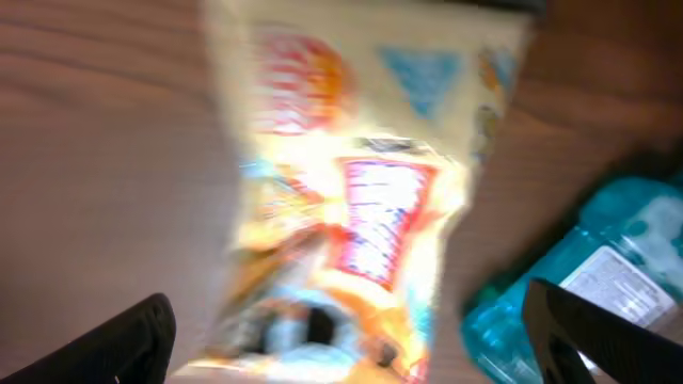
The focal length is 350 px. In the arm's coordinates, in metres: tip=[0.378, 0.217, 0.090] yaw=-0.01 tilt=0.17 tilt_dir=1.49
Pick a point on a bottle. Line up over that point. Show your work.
Bottle: at (615, 261)
Going straight down, the gripper lands at: (337, 224)
Error right in the picture ≈ 0.139 m
Error up in the picture ≈ -0.021 m
Picture right, in the arm's axes = (cos(yaw), sin(yaw)) = (cos(-0.01), sin(-0.01)) = (1.000, -0.010)
Picture up, in the arm's axes = (-sin(yaw), cos(yaw)) = (0.010, 1.000)
Move = error right * picture right + error up * picture up = 0.139 * (1.000, -0.010) + (-0.021) * (0.010, 1.000) = (0.139, -0.022) m
Target = tip + move = (0.378, 0.217) + (0.139, -0.022) = (0.517, 0.195) m
Distance to move = sqrt(0.139^2 + (-0.022)^2) = 0.141 m
Already lined up (within 0.02 m)? 0.141 >= 0.02, so no
